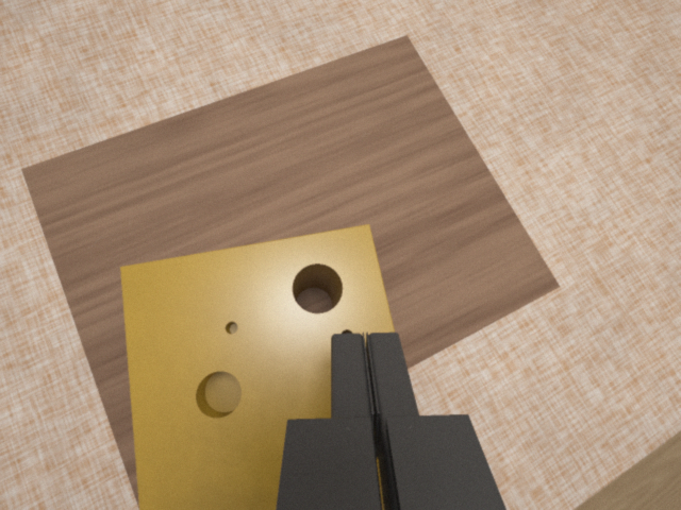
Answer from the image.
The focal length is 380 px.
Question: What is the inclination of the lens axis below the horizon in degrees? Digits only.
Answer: 75

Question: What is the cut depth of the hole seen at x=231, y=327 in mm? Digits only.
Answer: 11

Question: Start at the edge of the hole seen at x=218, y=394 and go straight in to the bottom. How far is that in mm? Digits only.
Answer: 16

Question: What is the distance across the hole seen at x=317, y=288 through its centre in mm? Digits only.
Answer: 24

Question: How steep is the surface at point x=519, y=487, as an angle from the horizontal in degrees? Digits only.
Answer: 0

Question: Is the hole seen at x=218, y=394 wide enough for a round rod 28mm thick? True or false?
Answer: false

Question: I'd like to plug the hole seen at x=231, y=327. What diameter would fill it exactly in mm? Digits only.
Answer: 6

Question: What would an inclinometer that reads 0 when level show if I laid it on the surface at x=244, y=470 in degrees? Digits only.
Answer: 0

